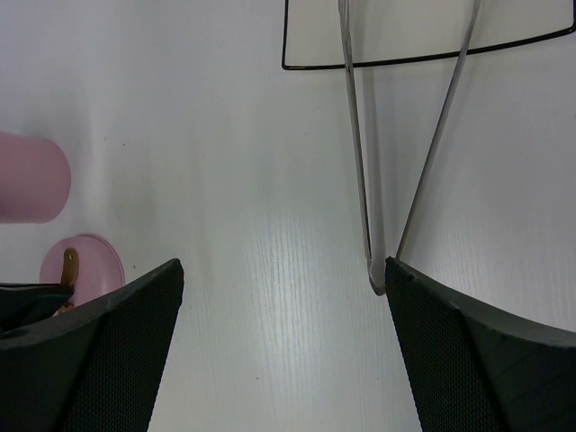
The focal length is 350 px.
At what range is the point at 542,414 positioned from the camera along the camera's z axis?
0.061 metres

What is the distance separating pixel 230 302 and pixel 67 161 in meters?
0.268

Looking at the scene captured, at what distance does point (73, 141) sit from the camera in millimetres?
418

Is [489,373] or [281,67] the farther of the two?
[281,67]

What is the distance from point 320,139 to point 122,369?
26.0 cm

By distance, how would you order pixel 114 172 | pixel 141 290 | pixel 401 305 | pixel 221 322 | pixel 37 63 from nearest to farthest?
pixel 141 290 < pixel 401 305 < pixel 221 322 < pixel 114 172 < pixel 37 63

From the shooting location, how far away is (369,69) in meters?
0.303

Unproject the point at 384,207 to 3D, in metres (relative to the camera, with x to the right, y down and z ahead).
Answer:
(0.083, -0.008, 0.299)

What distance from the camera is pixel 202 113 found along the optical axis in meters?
0.358

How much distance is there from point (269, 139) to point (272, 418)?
26.5 centimetres

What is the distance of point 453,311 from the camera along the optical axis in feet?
0.289

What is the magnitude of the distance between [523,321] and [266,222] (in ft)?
0.869

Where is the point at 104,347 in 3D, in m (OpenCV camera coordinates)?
(-0.044, 0.032, 0.085)

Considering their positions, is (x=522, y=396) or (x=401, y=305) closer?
(x=522, y=396)

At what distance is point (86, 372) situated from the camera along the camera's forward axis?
0.078m

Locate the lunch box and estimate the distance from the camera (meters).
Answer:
(31, 175), 0.378 meters

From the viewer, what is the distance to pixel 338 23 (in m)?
0.309

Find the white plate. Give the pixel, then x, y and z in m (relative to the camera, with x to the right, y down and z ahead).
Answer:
[405, 35], at (0.099, -0.151, 0.291)

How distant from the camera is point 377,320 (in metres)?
0.300
